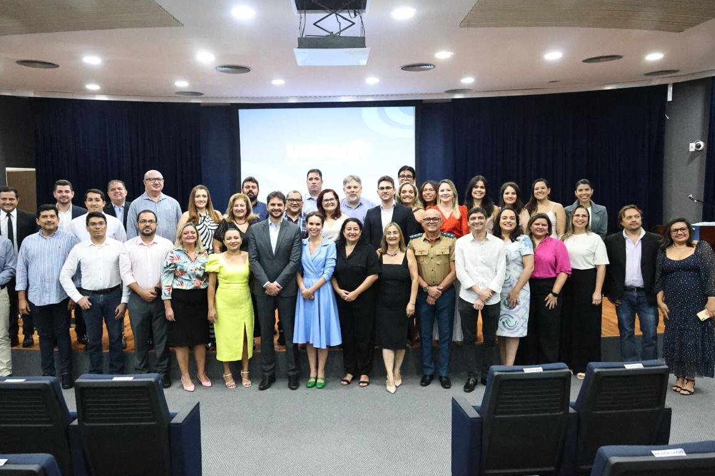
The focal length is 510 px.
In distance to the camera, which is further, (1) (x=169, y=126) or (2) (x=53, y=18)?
(1) (x=169, y=126)

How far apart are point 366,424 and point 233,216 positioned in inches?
81.0

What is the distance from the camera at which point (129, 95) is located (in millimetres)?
8661

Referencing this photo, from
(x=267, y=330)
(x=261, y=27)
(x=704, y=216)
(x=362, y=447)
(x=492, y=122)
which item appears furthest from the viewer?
(x=492, y=122)

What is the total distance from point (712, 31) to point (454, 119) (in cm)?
433

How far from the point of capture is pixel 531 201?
5.09 m

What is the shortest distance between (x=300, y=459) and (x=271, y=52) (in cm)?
476

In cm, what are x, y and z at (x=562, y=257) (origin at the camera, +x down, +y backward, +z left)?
(16, -419, -168)

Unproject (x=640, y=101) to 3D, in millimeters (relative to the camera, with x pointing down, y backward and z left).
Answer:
(-2281, -8601, -4734)

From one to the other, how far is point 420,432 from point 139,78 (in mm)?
6429

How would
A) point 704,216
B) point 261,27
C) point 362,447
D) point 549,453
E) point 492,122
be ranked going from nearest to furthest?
point 549,453 < point 362,447 < point 261,27 < point 704,216 < point 492,122

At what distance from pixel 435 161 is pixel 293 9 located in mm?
5484

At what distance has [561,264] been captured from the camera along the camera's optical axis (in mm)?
4183

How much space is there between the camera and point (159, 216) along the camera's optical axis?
4946 mm

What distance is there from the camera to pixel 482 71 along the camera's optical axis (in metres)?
7.37

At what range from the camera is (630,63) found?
7.07 metres

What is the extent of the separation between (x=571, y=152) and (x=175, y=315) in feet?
24.9

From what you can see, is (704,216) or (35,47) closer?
(35,47)

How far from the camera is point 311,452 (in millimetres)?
3246

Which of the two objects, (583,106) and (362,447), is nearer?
(362,447)

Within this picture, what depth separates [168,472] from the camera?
7.85ft

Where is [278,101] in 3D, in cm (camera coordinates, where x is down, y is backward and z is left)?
(-248, -915, 143)

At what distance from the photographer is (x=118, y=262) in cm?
422
